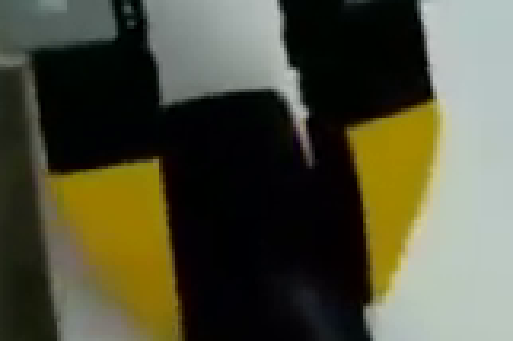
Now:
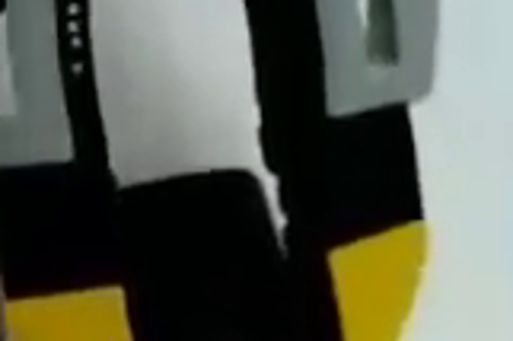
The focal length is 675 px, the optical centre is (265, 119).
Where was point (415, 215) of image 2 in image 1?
[428, 97]
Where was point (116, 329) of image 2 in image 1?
[153, 204]
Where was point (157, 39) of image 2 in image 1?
out of view
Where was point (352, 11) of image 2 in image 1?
out of view
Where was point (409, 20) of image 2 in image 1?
out of view
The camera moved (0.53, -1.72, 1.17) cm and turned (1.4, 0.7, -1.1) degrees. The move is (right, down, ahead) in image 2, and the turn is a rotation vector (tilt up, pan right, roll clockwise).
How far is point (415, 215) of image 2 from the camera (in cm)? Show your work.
Same point in image 1: (428, 97)
Lens distortion: small
With the camera's turn undone = (428, 97) rotated by (-1.4, -0.7, 1.1) degrees = (419, 117)
Parallax in y = 117 - 215 = -98 px
Pixels from centre = 117 - 119 = -2 px
Depth = (focal length · move down - pixels from centre · move ahead) / parallax = (675 · (-1.72) - (-2) · 1.17) / (-98) = (-1161 - (-2.34)) / (-98) = -1158.66 / (-98) = 11.8 cm
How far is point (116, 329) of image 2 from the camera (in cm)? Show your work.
Same point in image 1: (153, 204)
Lens distortion: too large to triangulate
Estimated depth ≈ 10.9 cm
